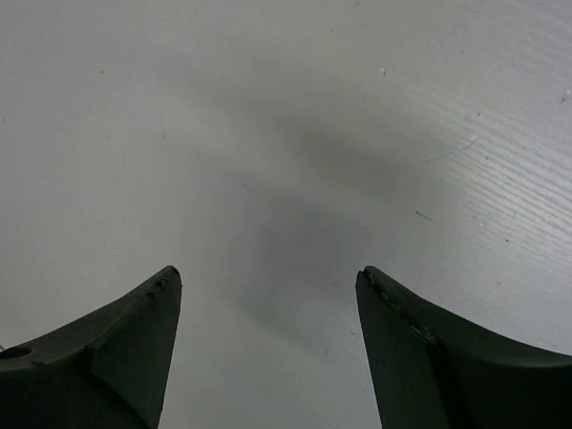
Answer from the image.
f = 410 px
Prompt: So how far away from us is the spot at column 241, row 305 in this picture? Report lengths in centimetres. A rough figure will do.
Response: 27 centimetres

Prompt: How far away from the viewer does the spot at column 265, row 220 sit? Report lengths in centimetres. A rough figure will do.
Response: 26 centimetres

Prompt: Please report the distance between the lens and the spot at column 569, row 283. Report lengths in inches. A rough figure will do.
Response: 8 inches

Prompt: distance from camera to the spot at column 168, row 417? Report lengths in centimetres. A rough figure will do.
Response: 30 centimetres

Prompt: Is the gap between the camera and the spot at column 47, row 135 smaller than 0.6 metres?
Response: Yep

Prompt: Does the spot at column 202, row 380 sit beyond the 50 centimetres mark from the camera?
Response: Nope

